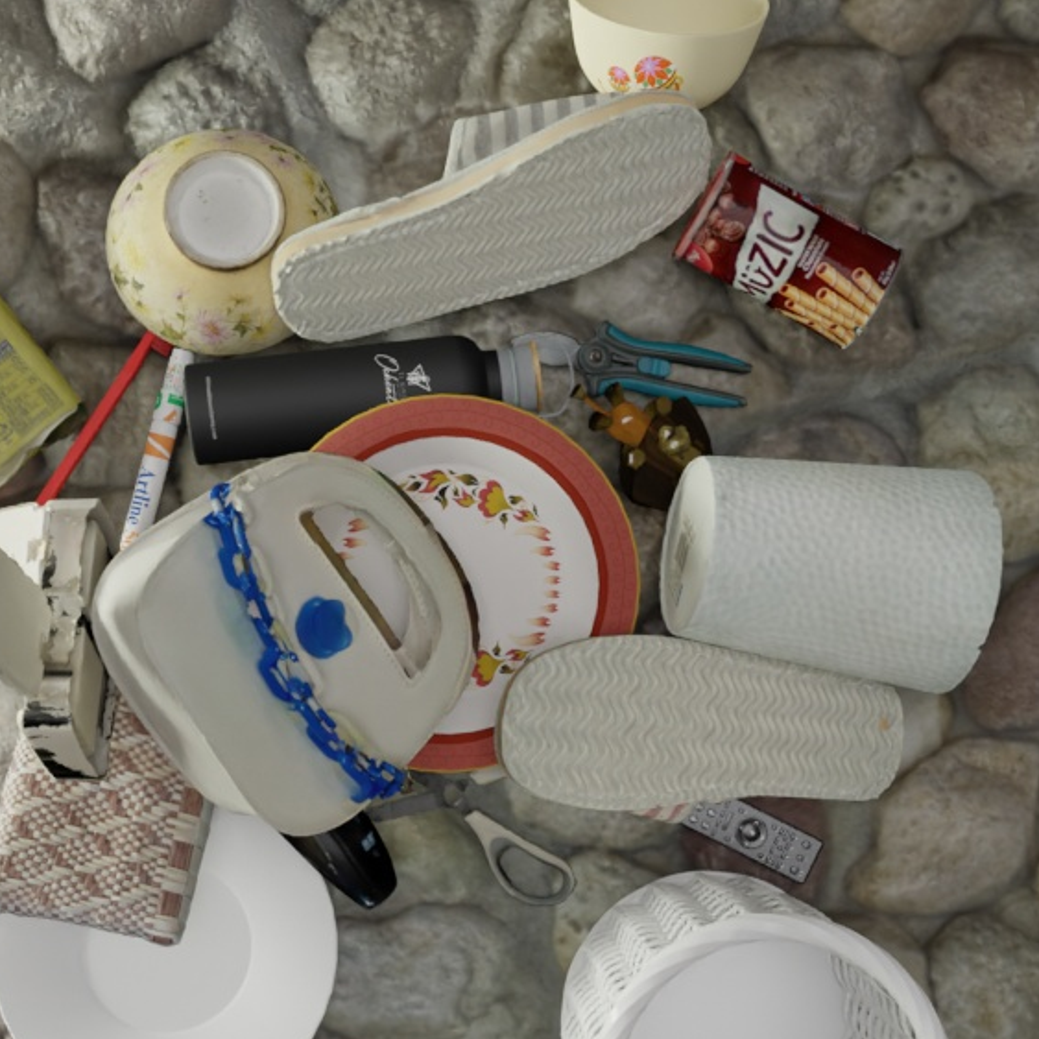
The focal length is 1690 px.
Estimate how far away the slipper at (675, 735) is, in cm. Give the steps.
Opposite edges: (497, 725), (904, 722)
Real size across the view ≈ 24.4 cm
Apparent size = sqrt((904 - 497)^2 + (725 - 722)^2) = 407 px
Depth = focal length * real size / apparent size = 1690 * 24.4 / 407 = 101.3 cm
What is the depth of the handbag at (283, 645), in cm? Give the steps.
Opposite edges: (185, 503), (396, 792)
Real size across the view ≈ 19.8 cm
Apparent size = sqrt((396 - 185)^2 + (792 - 503)^2) = 358 px
Depth = focal length * real size / apparent size = 1690 * 19.8 / 358 = 93.5 cm
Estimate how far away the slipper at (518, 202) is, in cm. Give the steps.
Opposite edges: (271, 268), (712, 144)
Real size across the view ≈ 27.1 cm
Apparent size = sqrt((712 - 271)^2 + (268 - 144)^2) = 458 px
Depth = focal length * real size / apparent size = 1690 * 27.1 / 458 = 100.0 cm
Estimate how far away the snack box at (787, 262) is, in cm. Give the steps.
Opposite edges: (698, 201), (880, 304)
Real size across the view ≈ 12.6 cm
Apparent size = sqrt((880 - 698)^2 + (304 - 201)^2) = 209 px
Depth = focal length * real size / apparent size = 1690 * 12.6 / 209 = 101.9 cm
